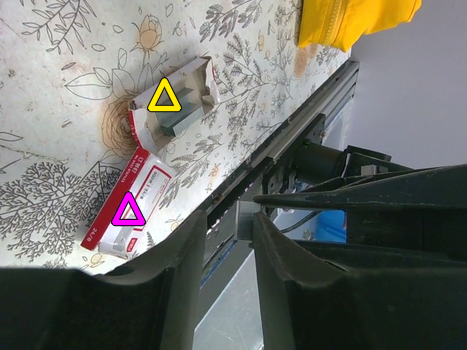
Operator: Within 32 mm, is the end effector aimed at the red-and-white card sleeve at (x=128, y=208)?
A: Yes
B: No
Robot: B: No
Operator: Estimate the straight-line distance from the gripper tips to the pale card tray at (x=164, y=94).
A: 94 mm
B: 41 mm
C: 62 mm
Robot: A: 94 mm
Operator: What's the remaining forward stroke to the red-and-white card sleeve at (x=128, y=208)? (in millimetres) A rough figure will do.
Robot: 16 mm
